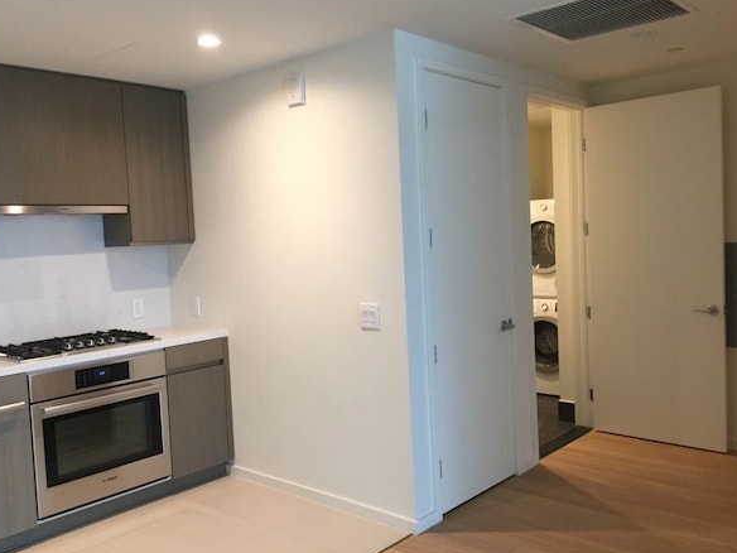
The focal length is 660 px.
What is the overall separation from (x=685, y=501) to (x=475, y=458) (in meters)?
1.08

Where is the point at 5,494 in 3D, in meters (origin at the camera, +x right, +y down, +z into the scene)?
(-1.69, 1.02, 3.10)

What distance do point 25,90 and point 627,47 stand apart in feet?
10.4

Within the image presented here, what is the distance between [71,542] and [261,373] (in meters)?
1.26

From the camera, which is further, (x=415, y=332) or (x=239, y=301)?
(x=239, y=301)

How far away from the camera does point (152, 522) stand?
346 cm

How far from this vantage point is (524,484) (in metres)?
3.74

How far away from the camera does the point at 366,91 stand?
3.13 meters

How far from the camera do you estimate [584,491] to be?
141 inches

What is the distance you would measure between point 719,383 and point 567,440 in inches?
39.9

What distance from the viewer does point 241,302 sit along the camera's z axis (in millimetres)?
3905

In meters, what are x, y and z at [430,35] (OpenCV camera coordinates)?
(0.30, -1.14, 3.15)

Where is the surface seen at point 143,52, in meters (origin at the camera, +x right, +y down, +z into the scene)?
(-1.08, -1.08, 3.18)

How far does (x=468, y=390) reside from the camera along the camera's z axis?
3503 mm

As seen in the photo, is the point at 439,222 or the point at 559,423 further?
the point at 559,423

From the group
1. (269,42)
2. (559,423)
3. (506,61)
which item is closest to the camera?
(269,42)

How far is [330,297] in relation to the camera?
11.2 feet

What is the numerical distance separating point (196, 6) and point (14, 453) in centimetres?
220

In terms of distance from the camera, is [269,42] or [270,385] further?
[270,385]

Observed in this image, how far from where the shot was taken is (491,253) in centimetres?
367

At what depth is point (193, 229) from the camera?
4.15 metres

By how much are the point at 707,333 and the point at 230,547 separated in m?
3.07

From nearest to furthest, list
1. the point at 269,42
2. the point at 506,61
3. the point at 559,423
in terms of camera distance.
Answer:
the point at 269,42 → the point at 506,61 → the point at 559,423
